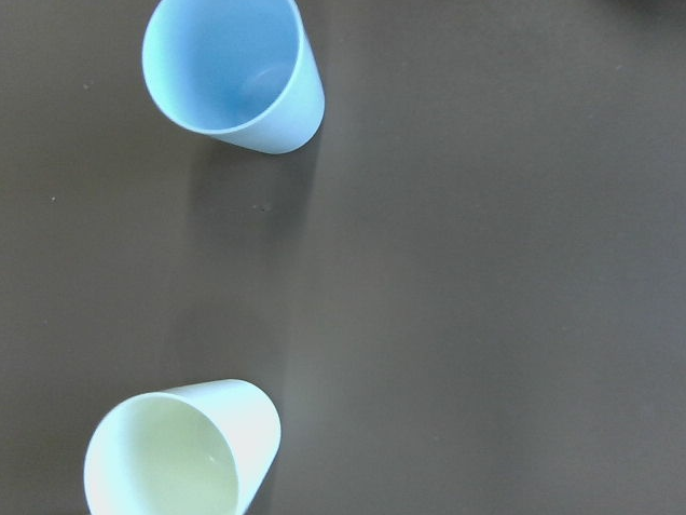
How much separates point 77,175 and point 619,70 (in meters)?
0.336

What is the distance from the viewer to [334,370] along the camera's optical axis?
293mm

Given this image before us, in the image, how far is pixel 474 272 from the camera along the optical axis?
27.9 centimetres

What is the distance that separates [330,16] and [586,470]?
29.4 cm

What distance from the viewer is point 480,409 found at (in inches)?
10.84

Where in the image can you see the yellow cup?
(179,452)

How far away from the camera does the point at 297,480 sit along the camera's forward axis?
0.969 ft

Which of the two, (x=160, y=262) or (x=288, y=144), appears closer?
(x=288, y=144)

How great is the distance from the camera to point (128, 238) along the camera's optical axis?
32.3cm

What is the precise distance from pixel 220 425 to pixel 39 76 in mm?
277

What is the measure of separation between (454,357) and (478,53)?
0.566ft

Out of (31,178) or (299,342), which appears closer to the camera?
(299,342)

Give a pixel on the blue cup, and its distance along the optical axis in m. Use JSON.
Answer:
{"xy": [235, 75], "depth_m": 0.290}

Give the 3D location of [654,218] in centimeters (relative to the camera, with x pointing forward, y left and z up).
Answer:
(26.1, -16.3, 2.0)

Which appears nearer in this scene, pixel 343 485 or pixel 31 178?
pixel 343 485

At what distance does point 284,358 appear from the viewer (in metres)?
0.299

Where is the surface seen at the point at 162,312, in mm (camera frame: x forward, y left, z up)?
(317, 115, -35)

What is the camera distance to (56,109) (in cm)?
33.7

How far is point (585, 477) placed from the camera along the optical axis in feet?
0.864
